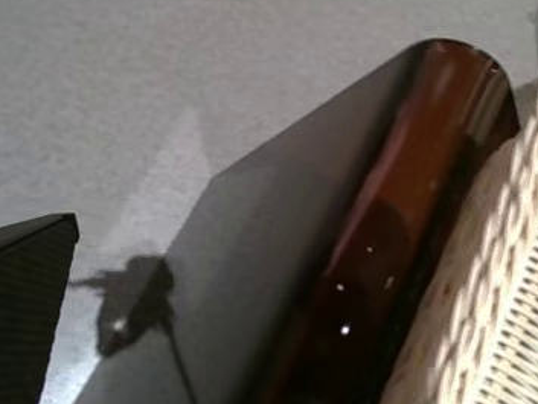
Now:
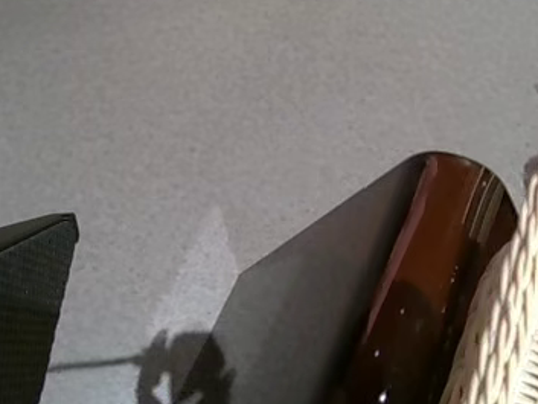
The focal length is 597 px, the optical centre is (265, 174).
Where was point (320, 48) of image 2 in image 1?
out of view
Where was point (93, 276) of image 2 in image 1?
[57, 169]
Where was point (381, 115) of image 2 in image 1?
[370, 28]
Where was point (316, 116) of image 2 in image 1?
[302, 23]
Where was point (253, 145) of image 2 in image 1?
[234, 47]
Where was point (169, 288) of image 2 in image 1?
[136, 188]
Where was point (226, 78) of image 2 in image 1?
out of view
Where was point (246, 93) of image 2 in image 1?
out of view
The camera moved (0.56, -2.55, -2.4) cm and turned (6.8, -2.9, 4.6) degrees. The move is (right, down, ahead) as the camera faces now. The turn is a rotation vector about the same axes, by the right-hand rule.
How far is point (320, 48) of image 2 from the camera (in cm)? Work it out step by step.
Same point in image 1: out of view, so can't triangulate
Estimated depth ≈ 75.2 cm
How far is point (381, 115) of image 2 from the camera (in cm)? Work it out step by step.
Same point in image 1: (370, 28)
Lens distortion: small
Without the rotation = (370, 28) rotated by (-6.8, 2.9, -4.6) degrees = (390, 91)
Parallax in y = 91 − 115 = -24 px
Pixels from centre = 91 − 174 = -83 px
Depth = (focal length × move down − pixels from centre × move ahead) / parallax = (597 × (-2.55) − (-83) × (-2.4)) / (-24) = (-1522.35 − 199.2) / (-24) = -1721.55 / (-24) = 71.7 cm
